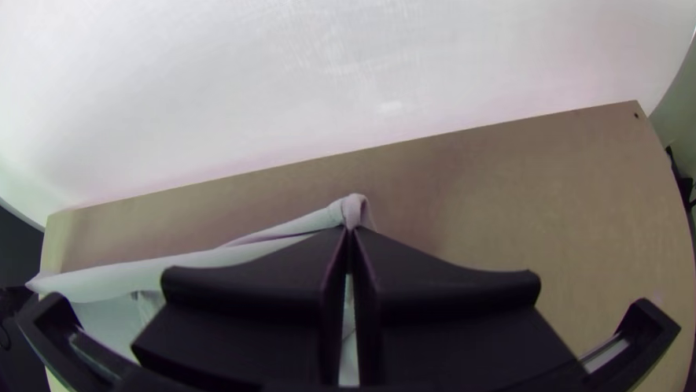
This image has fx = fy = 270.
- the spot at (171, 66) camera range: 6.0 inches.
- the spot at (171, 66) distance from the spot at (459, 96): 9.3 inches.
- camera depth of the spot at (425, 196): 6.9 inches.
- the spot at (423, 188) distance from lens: 7.0 inches.
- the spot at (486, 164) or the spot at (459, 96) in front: The spot at (486, 164).
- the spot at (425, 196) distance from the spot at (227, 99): 6.6 inches.
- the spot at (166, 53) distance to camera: 5.6 inches.
